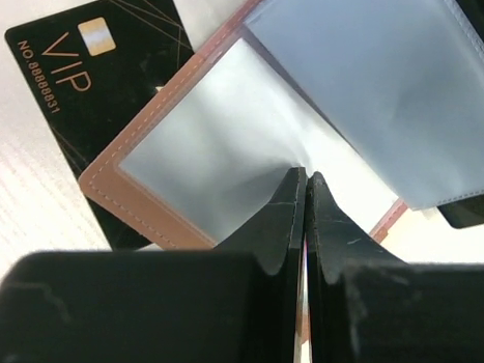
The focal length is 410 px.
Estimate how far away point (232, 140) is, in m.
0.14
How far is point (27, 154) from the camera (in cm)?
13.4
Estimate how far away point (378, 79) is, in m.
0.13
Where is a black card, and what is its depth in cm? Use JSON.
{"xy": [94, 61], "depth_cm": 13.5}
